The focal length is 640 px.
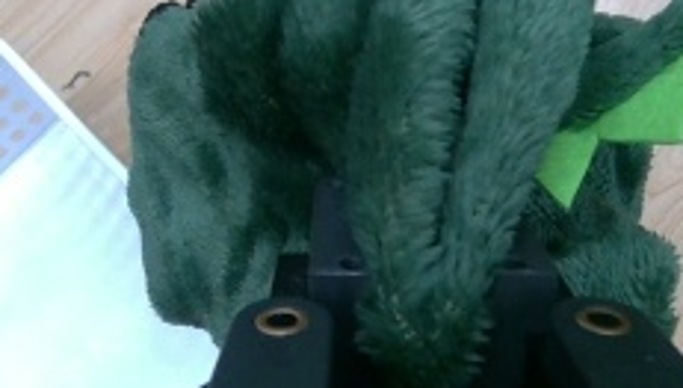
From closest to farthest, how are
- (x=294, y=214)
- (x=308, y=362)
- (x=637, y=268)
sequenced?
(x=308, y=362), (x=637, y=268), (x=294, y=214)

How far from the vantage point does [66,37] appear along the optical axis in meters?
0.39

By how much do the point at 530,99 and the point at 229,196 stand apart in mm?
63

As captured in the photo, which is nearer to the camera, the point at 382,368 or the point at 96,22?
the point at 382,368

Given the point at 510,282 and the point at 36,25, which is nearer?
the point at 510,282

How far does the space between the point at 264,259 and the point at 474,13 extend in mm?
58

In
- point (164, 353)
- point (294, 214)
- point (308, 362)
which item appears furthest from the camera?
point (164, 353)

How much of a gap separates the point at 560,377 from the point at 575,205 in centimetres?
3.8

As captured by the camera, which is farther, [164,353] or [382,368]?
[164,353]

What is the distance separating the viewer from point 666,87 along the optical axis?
0.301 feet

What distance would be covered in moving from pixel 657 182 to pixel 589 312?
27.9 centimetres

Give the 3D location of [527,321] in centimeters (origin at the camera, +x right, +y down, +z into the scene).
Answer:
(2.3, 1.6, 7.9)

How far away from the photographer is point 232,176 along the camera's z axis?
0.12 meters

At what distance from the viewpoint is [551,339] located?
0.07 metres

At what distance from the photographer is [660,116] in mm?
93

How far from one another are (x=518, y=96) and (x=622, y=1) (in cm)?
32.4

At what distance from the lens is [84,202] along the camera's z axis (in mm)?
356

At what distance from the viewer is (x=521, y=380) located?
0.260 feet

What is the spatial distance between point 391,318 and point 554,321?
0.72 inches

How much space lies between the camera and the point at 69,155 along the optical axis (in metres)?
0.36

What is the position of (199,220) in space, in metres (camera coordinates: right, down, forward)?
(-0.028, 0.005, 0.126)

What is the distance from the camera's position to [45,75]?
0.39m

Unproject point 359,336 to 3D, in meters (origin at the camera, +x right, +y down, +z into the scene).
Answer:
(0.002, 0.017, 0.078)
